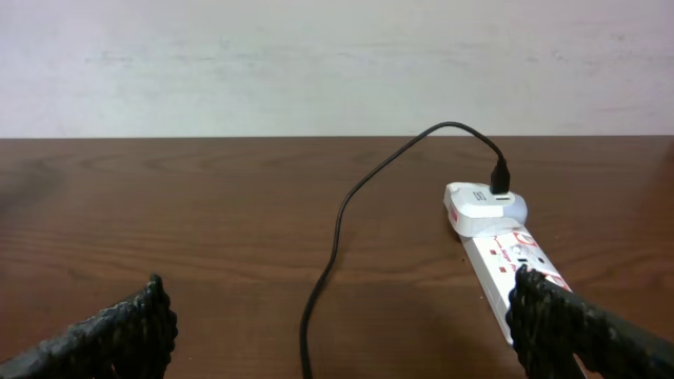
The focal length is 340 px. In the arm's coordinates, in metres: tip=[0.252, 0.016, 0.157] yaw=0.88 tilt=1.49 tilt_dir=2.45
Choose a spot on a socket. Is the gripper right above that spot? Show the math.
Socket: pixel (506, 253)
Spot straight below the gripper: below the image
Offset right in the image ≈ 0.148 m
Offset up in the image ≈ 0.171 m
Image right, in the arm's axes = (cos(yaw), sin(yaw)) = (cos(0.88), sin(0.88)) = (0.637, 0.771)
Image up, in the arm's axes = (-sin(yaw), cos(yaw)) = (-0.771, 0.637)
Move = offset right × image right + offset up × image up = 0.148 × (0.637, 0.771) + 0.171 × (-0.771, 0.637) = (-0.038, 0.223) m
Target = tip + move = (0.252, 0.016) + (-0.038, 0.223) = (0.214, 0.239) m
Length of the move = √((-0.038)² + 0.223²) = 0.226 m
Lined up (within 0.02 m)? 0.226 ≥ 0.02, so no
